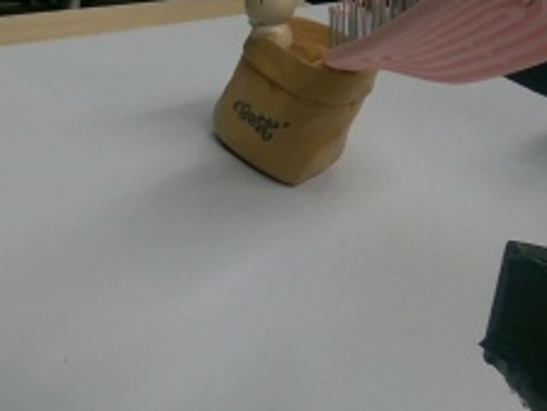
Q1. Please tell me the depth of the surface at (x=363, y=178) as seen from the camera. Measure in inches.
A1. approx. 14.6 inches

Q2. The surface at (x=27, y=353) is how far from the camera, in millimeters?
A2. approx. 185 millimeters

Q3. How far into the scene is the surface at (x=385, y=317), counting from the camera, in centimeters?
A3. approx. 26.9 centimeters

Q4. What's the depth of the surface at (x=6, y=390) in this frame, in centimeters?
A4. approx. 17.1 centimeters

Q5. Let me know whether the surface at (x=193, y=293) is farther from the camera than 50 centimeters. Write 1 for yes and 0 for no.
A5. 0

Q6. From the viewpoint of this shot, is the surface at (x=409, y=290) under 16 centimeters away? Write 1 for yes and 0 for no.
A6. 0

